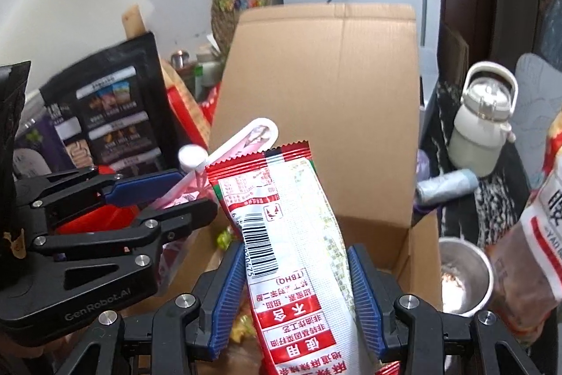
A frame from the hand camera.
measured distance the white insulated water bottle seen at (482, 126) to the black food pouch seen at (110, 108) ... 51 centimetres
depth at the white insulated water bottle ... 34 centimetres
